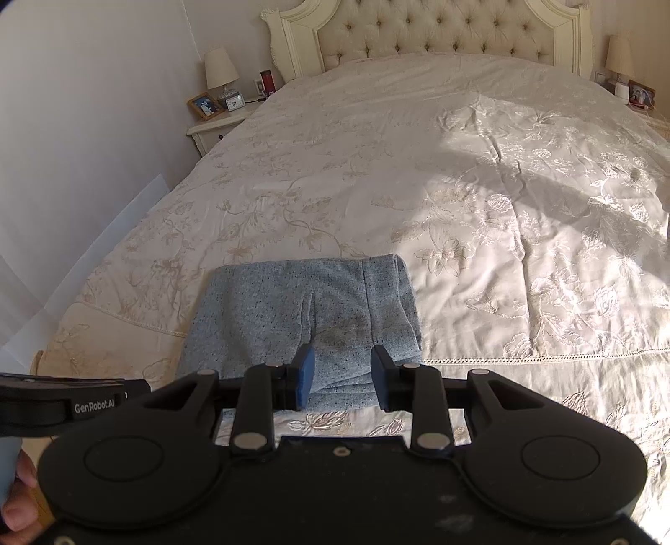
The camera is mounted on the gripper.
The image puts the point at (273, 87) at a depth of 1658 millimeters.
In camera coordinates, the point at (500, 510) has a depth of 36 millimeters.
Between the point at (524, 394) and the point at (293, 147), the one more in the foreground is the point at (524, 394).
The camera depth at the point at (166, 79) is 1414 millimeters.
From the camera's viewpoint, the farther of the point at (564, 336) and the point at (112, 284) is the point at (112, 284).
A string stretched from the point at (524, 394) to the point at (273, 87) would measure 2052 millimeters.
A string stretched from the point at (166, 79) to the point at (112, 284) would measure 1619 millimeters.
